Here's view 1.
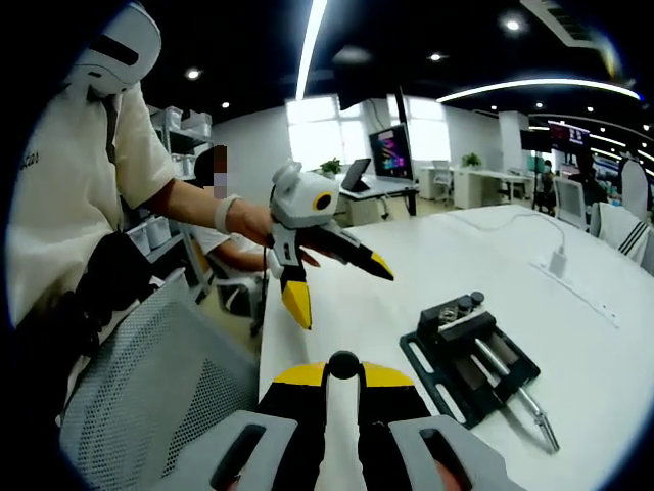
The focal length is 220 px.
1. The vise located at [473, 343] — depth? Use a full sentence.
The distance from the camera to the vise located at [473, 343] is 20 centimeters.
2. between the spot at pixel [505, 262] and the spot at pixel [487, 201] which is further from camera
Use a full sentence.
Of the spot at pixel [505, 262] and the spot at pixel [487, 201], the one with the larger depth is the spot at pixel [487, 201].
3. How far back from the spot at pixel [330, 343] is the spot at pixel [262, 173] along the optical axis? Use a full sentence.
The distance from the camera to the spot at pixel [262, 173] minus the distance to the spot at pixel [330, 343] comes out to 361 centimeters.
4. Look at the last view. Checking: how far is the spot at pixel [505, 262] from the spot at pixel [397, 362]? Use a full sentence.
Measured point to point, the spot at pixel [505, 262] and the spot at pixel [397, 362] are 37 centimeters apart.
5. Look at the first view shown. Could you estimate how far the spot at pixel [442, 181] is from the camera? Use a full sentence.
In camera coordinates, the spot at pixel [442, 181] has a depth of 367 centimeters.
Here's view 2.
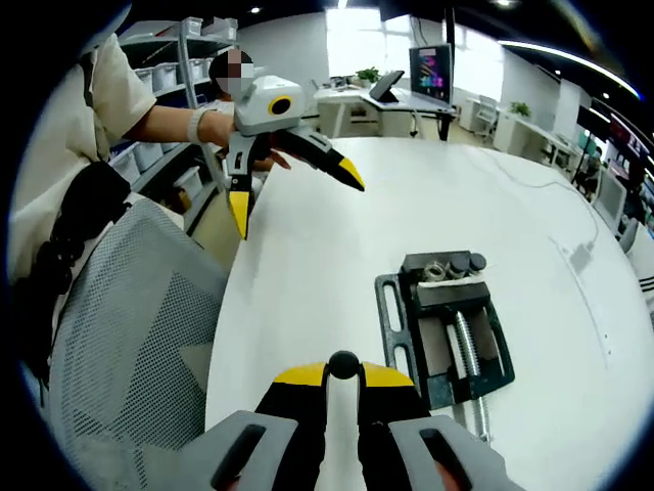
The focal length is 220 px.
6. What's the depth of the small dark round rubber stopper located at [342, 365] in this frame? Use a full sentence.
The distance from the camera to the small dark round rubber stopper located at [342, 365] is 12 centimeters.
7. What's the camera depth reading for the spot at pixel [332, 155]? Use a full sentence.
The distance from the camera to the spot at pixel [332, 155] comes out to 25 centimeters.
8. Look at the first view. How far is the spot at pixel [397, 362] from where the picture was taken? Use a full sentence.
The spot at pixel [397, 362] appears at a camera distance of 23 centimeters.
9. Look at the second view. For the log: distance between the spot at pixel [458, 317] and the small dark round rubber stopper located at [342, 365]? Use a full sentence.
The vector from the spot at pixel [458, 317] to the small dark round rubber stopper located at [342, 365] has a length of 12 centimeters.
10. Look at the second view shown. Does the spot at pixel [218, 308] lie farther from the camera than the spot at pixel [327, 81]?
no
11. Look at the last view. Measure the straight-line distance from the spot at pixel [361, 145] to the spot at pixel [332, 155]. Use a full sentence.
The actual distance between the spot at pixel [361, 145] and the spot at pixel [332, 155] is close to 34 centimeters.
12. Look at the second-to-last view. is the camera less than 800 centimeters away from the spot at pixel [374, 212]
yes
